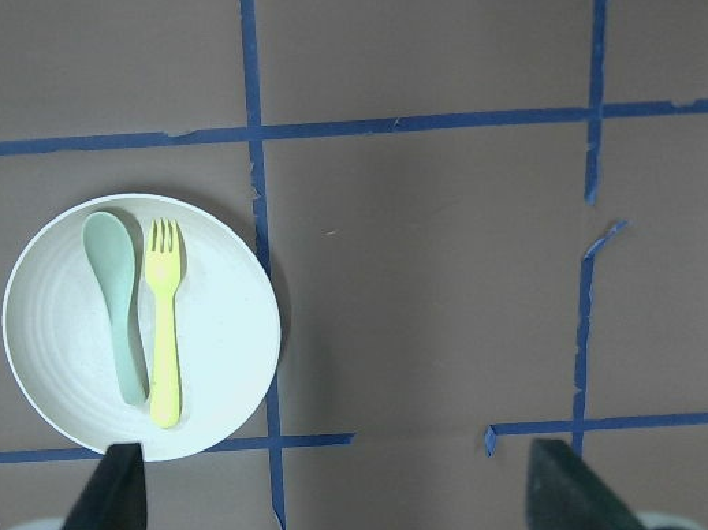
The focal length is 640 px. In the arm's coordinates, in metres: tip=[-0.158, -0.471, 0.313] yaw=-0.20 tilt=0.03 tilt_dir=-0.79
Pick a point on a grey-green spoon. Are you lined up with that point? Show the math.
Grey-green spoon: at (108, 246)
Spot straight below the gripper: (303, 259)
Offset right in the picture ~ -0.138 m
Offset up in the picture ~ 0.014 m
Picture right, in the arm's axes = (cos(yaw), sin(yaw)) = (cos(-0.20), sin(-0.20)) = (0.980, -0.199)
Picture up, in the arm's axes = (-sin(yaw), cos(yaw)) = (0.199, 0.980)
Move = offset right * picture right + offset up * picture up = -0.138 * (0.980, -0.199) + 0.014 * (0.199, 0.980) = (-0.132, 0.041) m
Goal = tip + move = (-0.158, -0.471) + (-0.132, 0.041) = (-0.290, -0.430) m
Length of the move = sqrt((-0.132)**2 + 0.041**2) = 0.138 m
Lined up (within 0.02 m)? 0.138 >= 0.02, so no
